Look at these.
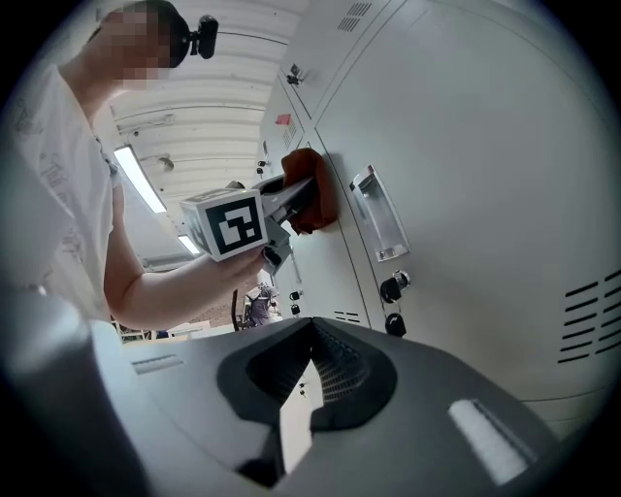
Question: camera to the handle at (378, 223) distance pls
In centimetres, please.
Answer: From where the picture was taken, the handle at (378, 223) is about 15 centimeters away.

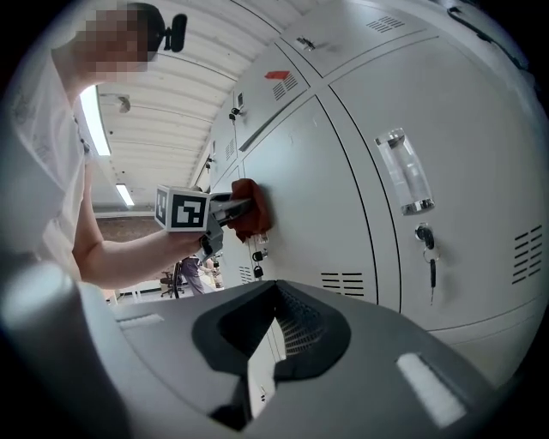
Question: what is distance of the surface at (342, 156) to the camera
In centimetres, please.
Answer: As far as I can tell, the surface at (342, 156) is 17 centimeters from the camera.

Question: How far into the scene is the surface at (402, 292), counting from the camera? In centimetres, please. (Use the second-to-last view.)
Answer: The distance from the camera to the surface at (402, 292) is 14 centimeters.

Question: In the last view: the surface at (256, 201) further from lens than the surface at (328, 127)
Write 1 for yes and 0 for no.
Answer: 1

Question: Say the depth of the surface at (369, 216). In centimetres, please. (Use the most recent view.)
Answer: As far as I can tell, the surface at (369, 216) is 15 centimeters from the camera.

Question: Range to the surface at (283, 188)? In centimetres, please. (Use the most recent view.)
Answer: The distance from the camera to the surface at (283, 188) is 25 centimeters.

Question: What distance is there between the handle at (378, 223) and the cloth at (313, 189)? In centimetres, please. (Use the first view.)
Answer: Measured in 3D, the distance from the handle at (378, 223) to the cloth at (313, 189) is 12 centimeters.

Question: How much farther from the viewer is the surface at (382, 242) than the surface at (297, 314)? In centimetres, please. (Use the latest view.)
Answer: The surface at (382, 242) is farther from the camera than the surface at (297, 314) by 8 centimeters.

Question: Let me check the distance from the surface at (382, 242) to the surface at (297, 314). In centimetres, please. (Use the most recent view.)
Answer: The Euclidean distance from the surface at (382, 242) to the surface at (297, 314) measures 15 centimeters.

